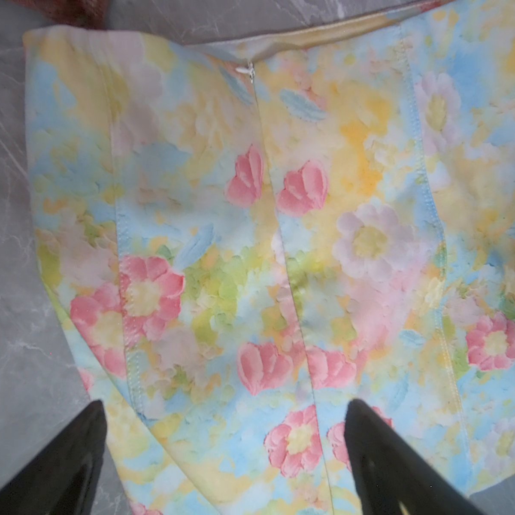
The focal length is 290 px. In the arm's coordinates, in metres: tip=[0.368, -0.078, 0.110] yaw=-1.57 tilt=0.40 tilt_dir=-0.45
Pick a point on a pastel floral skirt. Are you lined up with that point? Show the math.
Pastel floral skirt: pixel (296, 195)
Spot straight below the gripper: (201, 328)
Offset right in the image ≈ 0.063 m
Offset up in the image ≈ 0.075 m
Image right, in the arm's axes = (cos(yaw), sin(yaw)) = (cos(-1.57), sin(-1.57)) = (0.001, -1.000)
Image up, in the arm's axes = (-sin(yaw), cos(yaw)) = (1.000, 0.001)
Move = offset right · image right + offset up · image up = 0.063 · (0.001, -1.000) + 0.075 · (1.000, 0.001) = (0.075, -0.063) m
Target = tip + move = (0.368, -0.078) + (0.075, -0.063) = (0.443, -0.141) m
Distance to move = √(0.075² + (-0.063)²) = 0.098 m
Lined up (within 0.02 m)? 0.098 ≥ 0.02, so no
